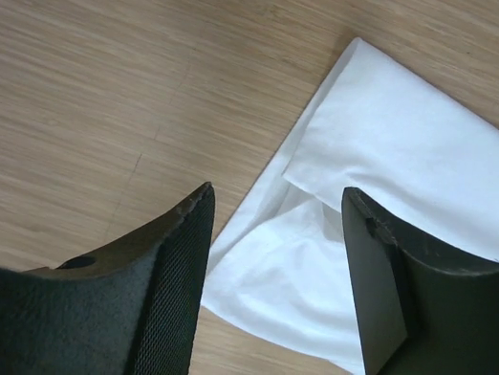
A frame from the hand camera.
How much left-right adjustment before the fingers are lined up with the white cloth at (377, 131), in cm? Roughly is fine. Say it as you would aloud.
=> Right six centimetres.
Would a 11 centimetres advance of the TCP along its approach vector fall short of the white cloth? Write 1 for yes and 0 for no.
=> 0
